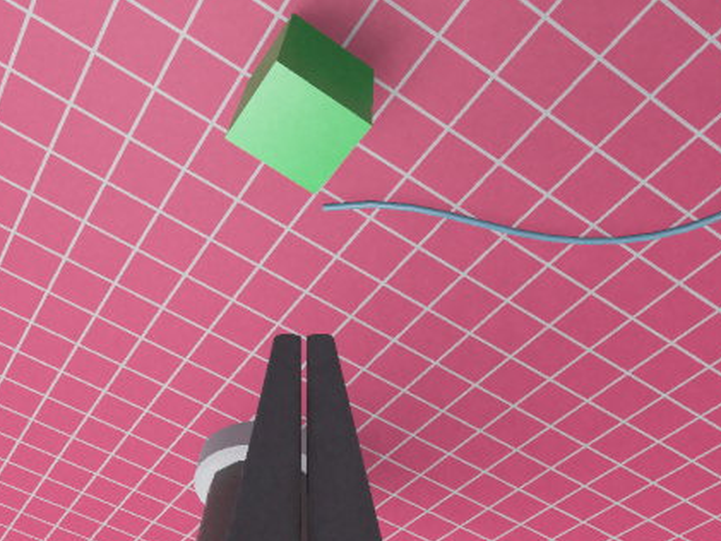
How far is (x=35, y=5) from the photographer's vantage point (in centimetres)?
24.9

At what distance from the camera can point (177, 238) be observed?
31.5 cm

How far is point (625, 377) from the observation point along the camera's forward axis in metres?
0.361

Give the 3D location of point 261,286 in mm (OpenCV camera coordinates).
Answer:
(-49, 8, 332)

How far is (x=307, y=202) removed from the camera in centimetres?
30.1

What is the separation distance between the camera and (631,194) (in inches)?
11.58

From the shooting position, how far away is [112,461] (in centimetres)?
42.5

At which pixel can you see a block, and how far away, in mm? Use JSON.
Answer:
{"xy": [303, 105], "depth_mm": 220}

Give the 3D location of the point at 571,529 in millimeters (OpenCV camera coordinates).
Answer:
(133, 165, 448)

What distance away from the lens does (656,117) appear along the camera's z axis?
27.3cm

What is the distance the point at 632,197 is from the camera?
0.295 meters
